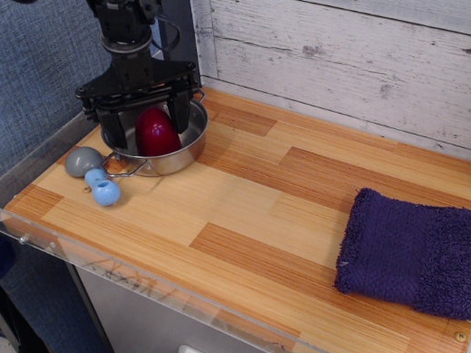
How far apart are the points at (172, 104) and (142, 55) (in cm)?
6.8
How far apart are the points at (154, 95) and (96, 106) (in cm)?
5.0
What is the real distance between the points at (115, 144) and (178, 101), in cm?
7.1
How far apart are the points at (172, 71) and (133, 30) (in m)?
0.066
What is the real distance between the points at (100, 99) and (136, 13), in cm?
9.2
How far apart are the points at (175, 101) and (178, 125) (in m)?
0.031
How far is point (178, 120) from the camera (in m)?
0.502
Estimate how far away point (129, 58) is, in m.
0.433
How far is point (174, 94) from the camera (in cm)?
48.1
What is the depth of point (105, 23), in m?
0.408
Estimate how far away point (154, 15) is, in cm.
42.2
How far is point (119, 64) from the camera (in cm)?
43.4
